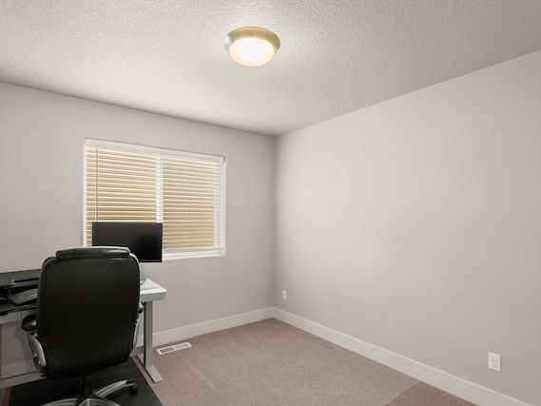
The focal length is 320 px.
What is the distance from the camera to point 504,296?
7.81 feet

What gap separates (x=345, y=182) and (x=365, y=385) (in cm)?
195

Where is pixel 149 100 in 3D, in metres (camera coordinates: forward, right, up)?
(3.07, -1.18, 1.00)

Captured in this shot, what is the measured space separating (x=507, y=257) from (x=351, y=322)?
1.62 metres

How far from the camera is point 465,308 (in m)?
2.58

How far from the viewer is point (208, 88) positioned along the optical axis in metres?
2.81

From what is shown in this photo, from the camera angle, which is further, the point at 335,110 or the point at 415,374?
the point at 335,110

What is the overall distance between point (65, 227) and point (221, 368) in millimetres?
1935

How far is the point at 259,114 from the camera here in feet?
11.6

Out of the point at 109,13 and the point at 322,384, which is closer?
the point at 109,13

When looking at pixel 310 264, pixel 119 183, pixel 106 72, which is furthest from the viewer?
pixel 310 264

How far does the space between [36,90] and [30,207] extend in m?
1.04

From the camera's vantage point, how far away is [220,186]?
4033mm

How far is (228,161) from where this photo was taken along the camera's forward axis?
4.03m

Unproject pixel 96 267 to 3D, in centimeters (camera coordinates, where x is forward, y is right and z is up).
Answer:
(187, -104, -39)

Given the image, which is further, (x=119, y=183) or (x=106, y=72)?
(x=119, y=183)

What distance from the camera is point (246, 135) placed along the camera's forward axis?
4.21 metres

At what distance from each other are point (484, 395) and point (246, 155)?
131 inches

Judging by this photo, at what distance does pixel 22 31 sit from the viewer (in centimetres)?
191

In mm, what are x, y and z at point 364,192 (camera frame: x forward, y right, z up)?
(3343, 974, 109)

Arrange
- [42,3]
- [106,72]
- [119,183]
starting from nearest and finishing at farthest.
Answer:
[42,3]
[106,72]
[119,183]

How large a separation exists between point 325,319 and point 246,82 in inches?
107

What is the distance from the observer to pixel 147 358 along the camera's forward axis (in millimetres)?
2815
